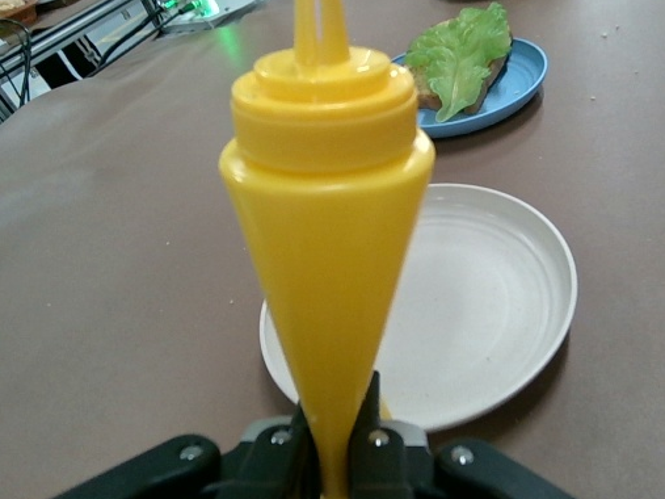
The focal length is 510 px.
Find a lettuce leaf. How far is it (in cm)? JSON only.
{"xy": [453, 53], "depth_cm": 52.0}
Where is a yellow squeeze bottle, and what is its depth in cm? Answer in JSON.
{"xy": [325, 167], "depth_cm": 8.9}
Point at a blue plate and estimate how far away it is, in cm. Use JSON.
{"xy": [514, 99], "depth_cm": 49.8}
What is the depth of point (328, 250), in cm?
9.2
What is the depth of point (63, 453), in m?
0.32
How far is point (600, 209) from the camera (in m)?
0.36
